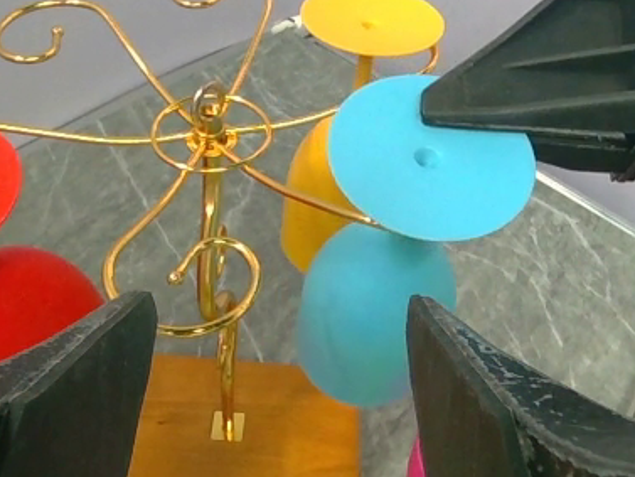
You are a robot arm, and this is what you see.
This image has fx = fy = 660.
Camera-to-point (36, 108) range? (in cm) Return JSON.
=> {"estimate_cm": 76.0}
Please verify whether the lens is less than 30 centimetres from point (144, 418). Return JSON.
=> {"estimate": false}
Please tell me the depth of point (147, 181) as seen from the camera. (in cm) Return JSON.
=> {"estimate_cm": 73.1}
What's the depth of point (7, 415) in this frame? (in cm) Return JSON.
=> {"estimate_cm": 8.2}
Please estimate how far point (36, 108) lies from point (144, 418). (in cm) Return JSON.
=> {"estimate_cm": 42.1}
